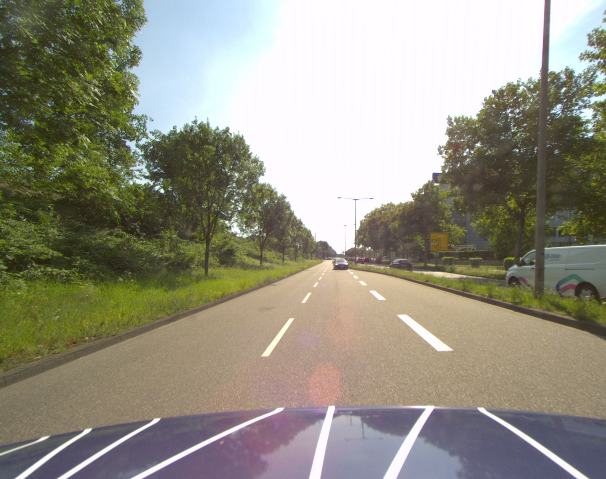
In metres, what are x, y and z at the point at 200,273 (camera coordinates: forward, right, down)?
(21.04, -6.95, 2.46)

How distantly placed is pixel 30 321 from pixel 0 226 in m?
7.55

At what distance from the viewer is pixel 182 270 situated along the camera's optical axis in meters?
21.1

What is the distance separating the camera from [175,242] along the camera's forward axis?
76.0ft

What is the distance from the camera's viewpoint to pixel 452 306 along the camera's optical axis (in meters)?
8.90

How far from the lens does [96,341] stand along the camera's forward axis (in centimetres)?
603

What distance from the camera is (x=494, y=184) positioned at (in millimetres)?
19772

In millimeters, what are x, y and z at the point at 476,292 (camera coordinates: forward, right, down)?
(10049, 6435, 1957)

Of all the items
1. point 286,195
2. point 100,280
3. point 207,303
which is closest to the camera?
point 207,303

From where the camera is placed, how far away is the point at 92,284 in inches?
476

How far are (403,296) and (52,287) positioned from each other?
501 inches

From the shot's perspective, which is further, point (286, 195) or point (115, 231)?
point (286, 195)

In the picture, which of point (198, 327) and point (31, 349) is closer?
point (31, 349)

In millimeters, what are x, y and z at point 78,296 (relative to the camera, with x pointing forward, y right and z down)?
(10004, -7066, 1856)

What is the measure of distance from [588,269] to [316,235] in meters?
70.5

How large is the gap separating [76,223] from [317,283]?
1508cm

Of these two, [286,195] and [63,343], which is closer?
[63,343]

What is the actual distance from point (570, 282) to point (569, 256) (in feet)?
2.84

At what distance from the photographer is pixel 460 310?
8263 millimetres

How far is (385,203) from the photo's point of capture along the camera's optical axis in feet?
253

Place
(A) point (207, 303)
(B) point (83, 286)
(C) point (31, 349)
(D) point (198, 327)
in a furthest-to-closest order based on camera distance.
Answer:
(B) point (83, 286)
(A) point (207, 303)
(D) point (198, 327)
(C) point (31, 349)

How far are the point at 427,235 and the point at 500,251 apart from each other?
16.4 m

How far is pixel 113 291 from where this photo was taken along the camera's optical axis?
1098cm
